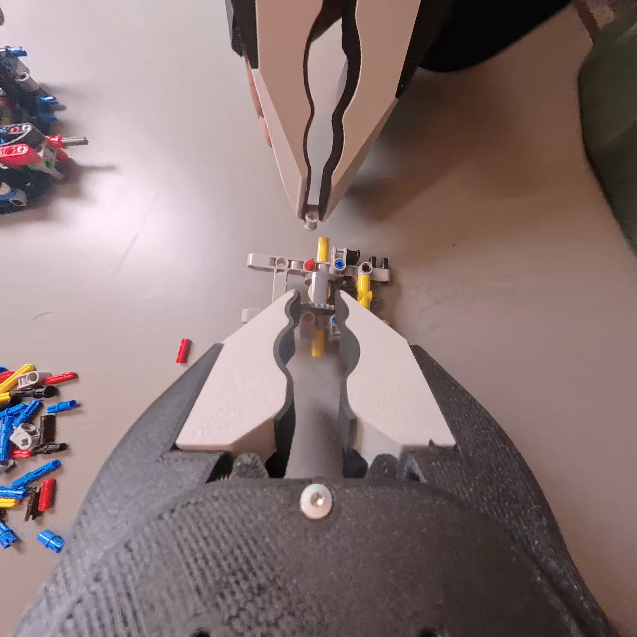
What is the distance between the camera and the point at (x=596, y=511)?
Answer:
I'd estimate 150 millimeters.
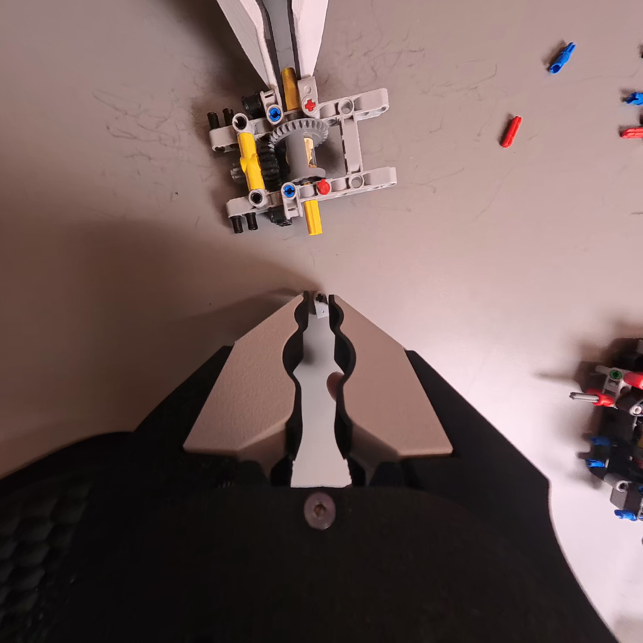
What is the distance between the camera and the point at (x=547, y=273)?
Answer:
I'd estimate 167 millimeters.
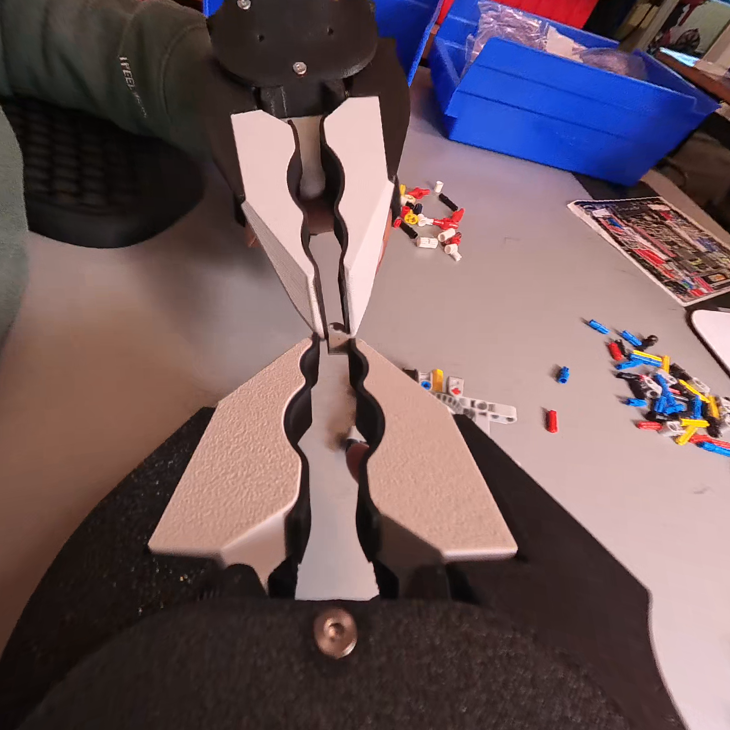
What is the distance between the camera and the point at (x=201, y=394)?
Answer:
I'd estimate 187 millimeters.
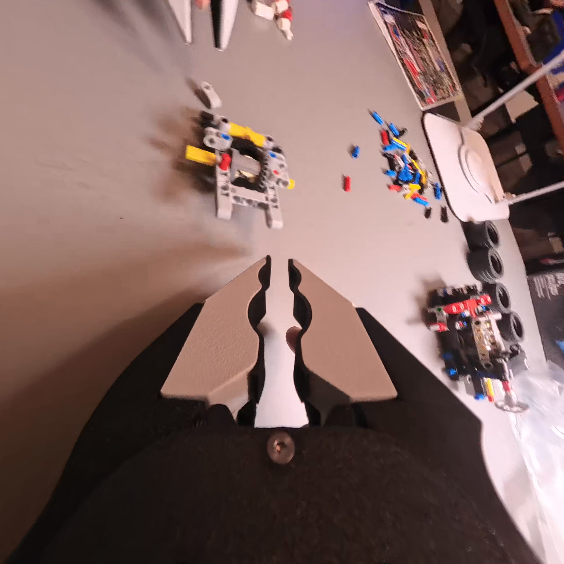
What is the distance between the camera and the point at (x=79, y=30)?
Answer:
I'd estimate 139 millimeters.
